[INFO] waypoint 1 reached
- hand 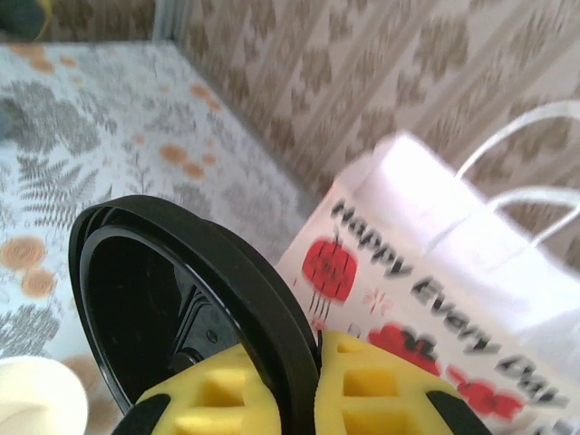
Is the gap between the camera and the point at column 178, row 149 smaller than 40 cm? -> no
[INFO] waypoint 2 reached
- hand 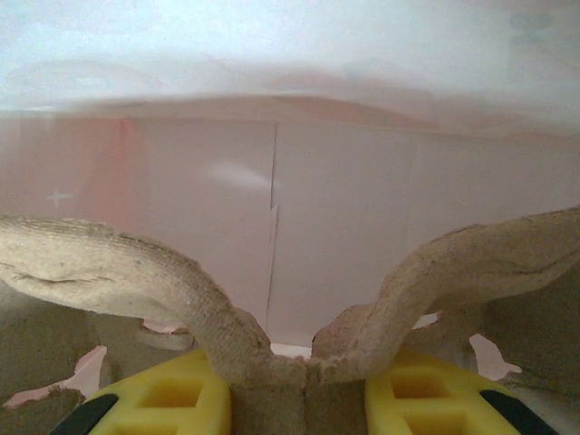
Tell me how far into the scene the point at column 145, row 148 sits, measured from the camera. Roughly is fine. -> approx. 18 cm
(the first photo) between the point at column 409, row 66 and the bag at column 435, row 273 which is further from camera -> the point at column 409, row 66
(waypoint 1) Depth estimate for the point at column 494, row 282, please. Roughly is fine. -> approx. 32 cm
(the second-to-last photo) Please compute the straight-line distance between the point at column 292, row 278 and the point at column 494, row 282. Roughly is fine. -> approx. 18 cm
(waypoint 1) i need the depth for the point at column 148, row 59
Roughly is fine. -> approx. 65 cm
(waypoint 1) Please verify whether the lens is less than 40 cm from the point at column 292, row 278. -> yes
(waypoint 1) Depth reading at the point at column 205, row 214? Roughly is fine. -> approx. 50 cm
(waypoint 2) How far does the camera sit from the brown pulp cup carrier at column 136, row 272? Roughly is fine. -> approx. 6 cm
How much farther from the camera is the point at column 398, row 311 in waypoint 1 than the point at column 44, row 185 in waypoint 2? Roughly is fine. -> 6 cm
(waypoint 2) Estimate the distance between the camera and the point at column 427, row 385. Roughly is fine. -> approx. 7 cm
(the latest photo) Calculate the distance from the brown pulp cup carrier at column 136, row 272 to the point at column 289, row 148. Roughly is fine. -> approx. 11 cm
